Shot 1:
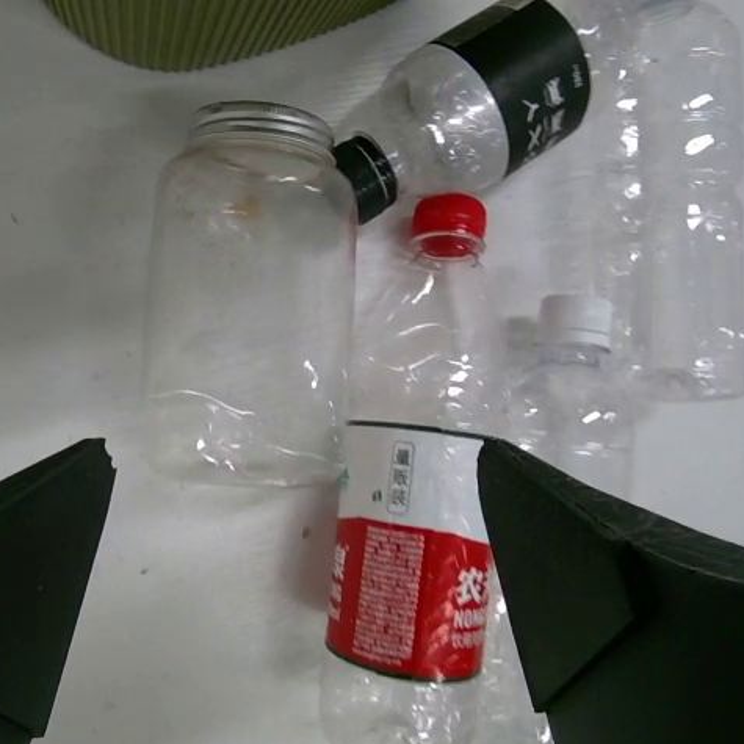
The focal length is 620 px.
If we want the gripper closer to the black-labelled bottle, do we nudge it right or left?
right

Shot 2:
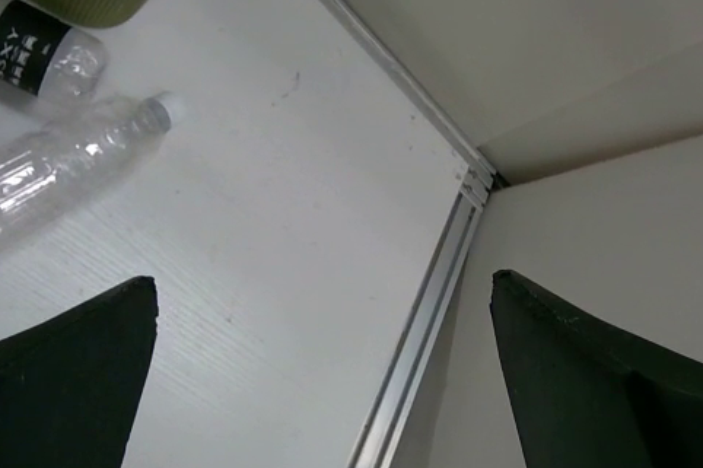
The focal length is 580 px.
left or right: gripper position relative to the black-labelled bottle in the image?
right

